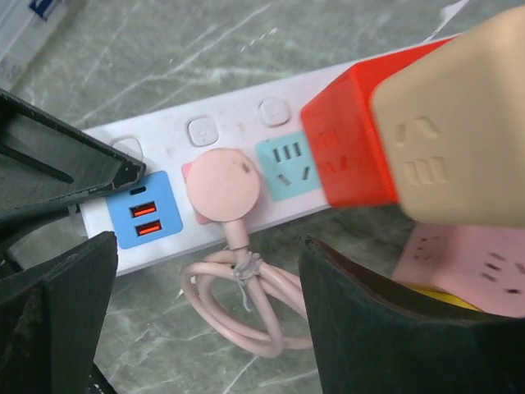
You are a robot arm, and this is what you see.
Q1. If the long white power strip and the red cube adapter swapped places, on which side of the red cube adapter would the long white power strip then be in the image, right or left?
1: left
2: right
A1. 2

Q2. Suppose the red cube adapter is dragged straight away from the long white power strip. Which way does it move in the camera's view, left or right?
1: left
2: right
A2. 2

